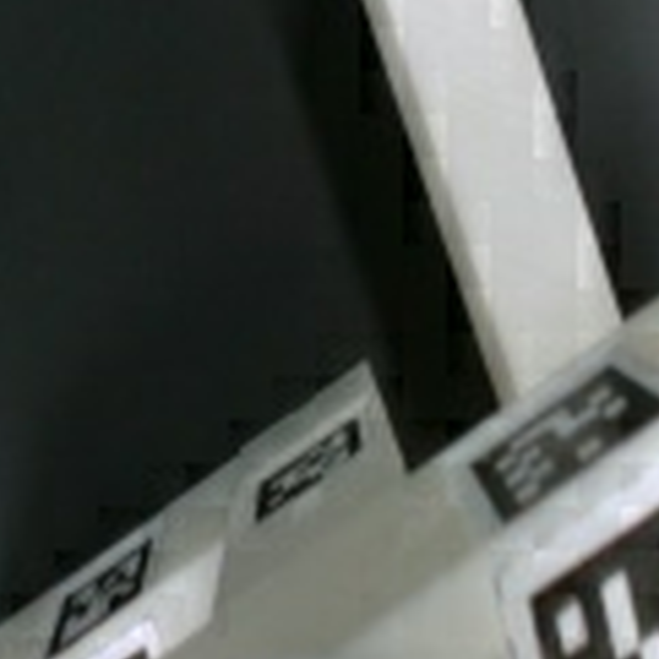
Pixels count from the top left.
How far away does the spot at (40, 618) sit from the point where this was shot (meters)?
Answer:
~0.178 meters
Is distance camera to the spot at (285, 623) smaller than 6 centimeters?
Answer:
No
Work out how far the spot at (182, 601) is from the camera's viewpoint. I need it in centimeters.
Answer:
~16.0 centimeters
